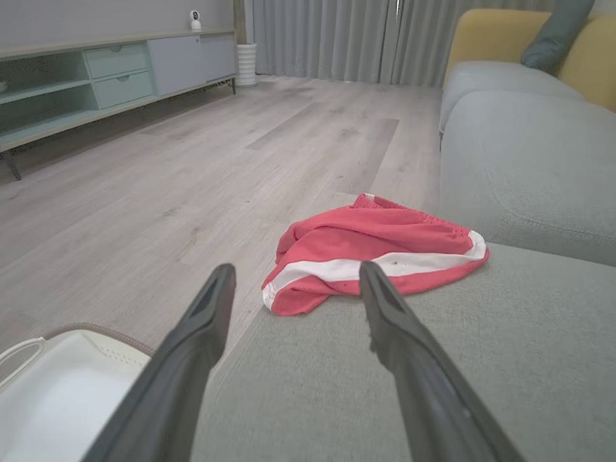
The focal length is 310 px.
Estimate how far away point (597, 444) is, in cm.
19.2
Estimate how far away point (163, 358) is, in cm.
6.9
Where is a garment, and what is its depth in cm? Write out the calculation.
Location: (371, 251)
Edge pixels: (275, 264), (469, 229)
Size in pixels = √((469 − 275)² + (264 − 229)²) = 197 px
True size ≈ 22.9 cm
Depth = focal length × true size / size in pixels = 310 × 22.9 / 197 = 36.0 cm
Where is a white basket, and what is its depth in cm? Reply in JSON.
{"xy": [51, 398], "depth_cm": 50.4}
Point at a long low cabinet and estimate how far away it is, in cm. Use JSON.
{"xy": [45, 83], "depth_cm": 152.1}
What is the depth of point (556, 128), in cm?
79.7
